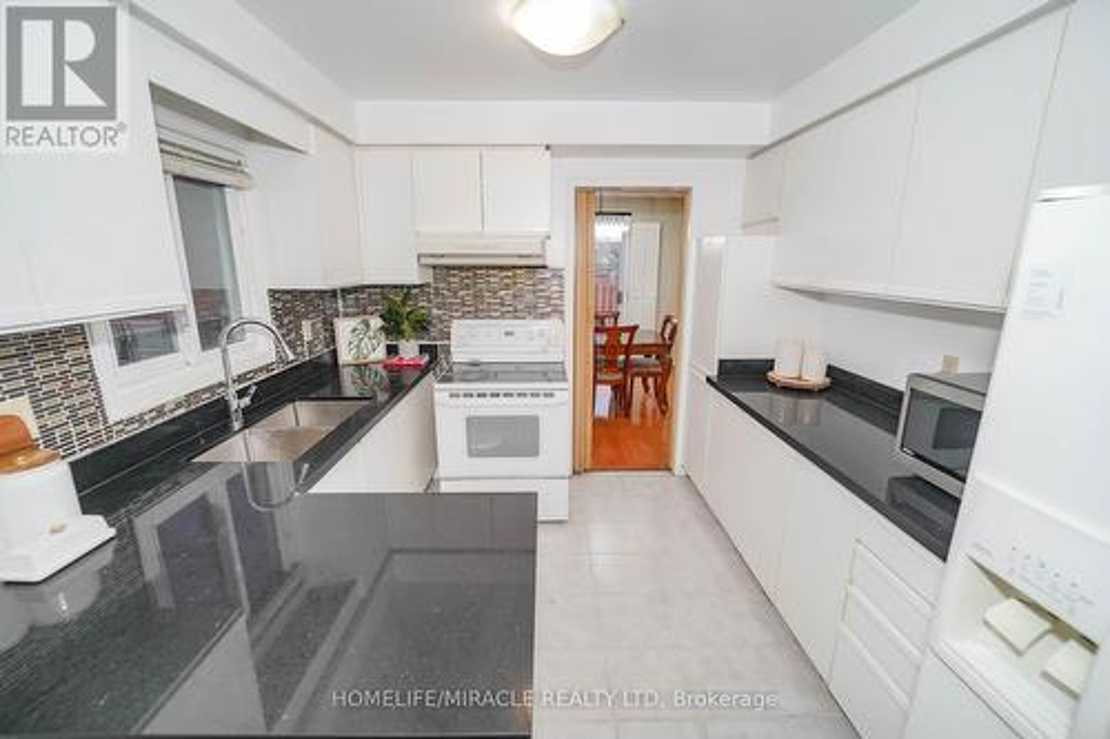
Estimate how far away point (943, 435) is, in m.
1.205
